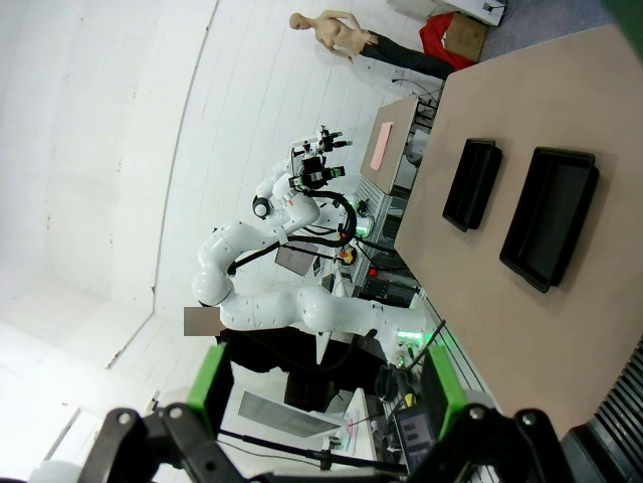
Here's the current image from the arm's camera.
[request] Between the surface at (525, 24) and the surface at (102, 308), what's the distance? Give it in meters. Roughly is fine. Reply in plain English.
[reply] Going straight from the surface at (525, 24) to the surface at (102, 308) covers 4.73 m.
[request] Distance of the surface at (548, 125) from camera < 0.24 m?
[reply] No.
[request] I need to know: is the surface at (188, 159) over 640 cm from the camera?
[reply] No.
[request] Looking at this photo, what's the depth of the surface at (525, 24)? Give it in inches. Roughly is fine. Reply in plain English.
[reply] The range from the camera to the surface at (525, 24) is 77 in.
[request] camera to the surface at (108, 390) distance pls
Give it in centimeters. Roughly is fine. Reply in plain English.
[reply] From the viewpoint of this photo, the surface at (108, 390) is 233 cm away.
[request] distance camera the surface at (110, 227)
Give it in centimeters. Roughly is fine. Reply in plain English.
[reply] Along the camera's viewing axis, the surface at (110, 227) is 342 cm out.
